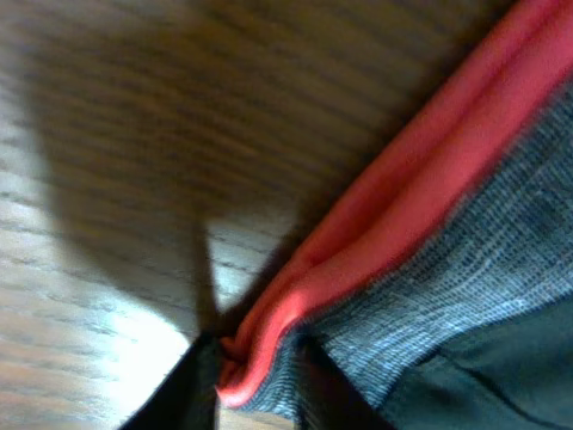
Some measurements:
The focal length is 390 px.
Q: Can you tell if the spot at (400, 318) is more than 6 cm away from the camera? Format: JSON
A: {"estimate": true}
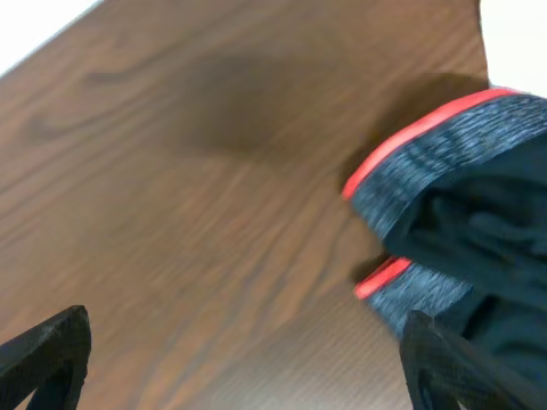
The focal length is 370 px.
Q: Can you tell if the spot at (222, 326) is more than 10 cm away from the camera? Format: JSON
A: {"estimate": true}
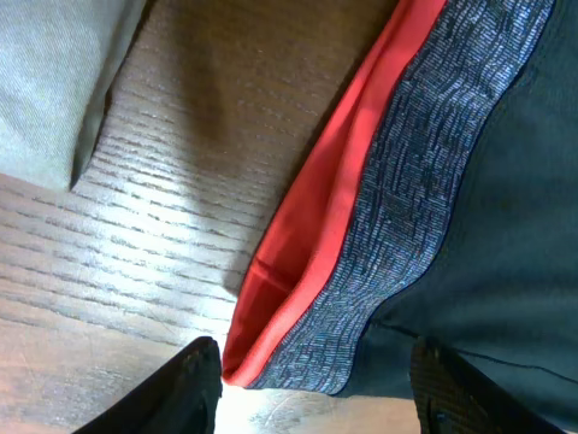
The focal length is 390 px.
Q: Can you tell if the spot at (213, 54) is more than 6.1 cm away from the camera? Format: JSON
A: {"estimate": true}
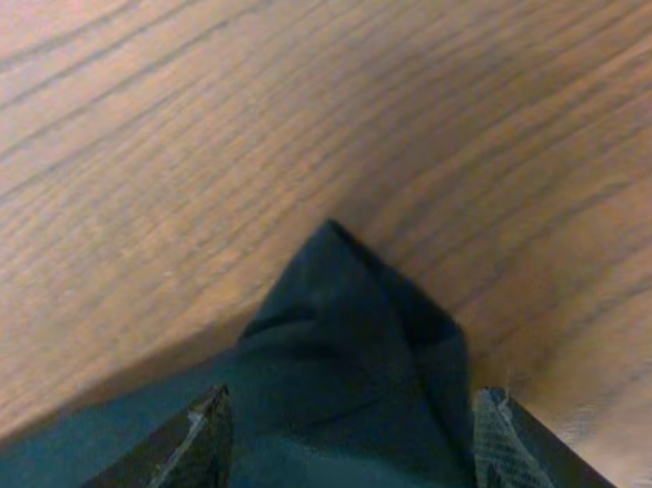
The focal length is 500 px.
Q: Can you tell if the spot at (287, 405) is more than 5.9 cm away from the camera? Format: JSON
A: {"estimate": true}
